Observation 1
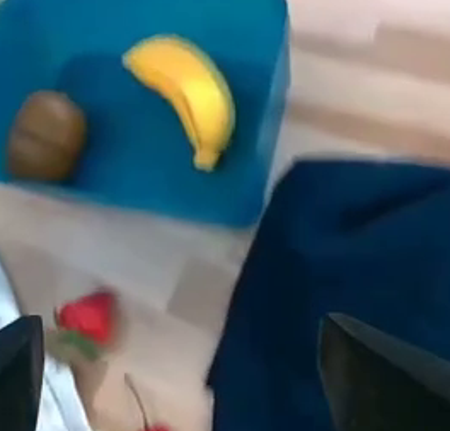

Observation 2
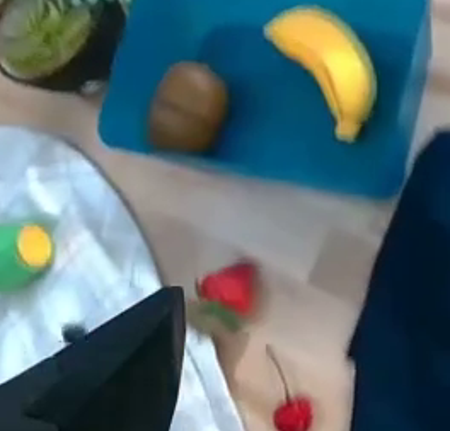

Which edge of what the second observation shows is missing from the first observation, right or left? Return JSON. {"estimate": "left"}
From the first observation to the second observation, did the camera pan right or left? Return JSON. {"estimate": "left"}
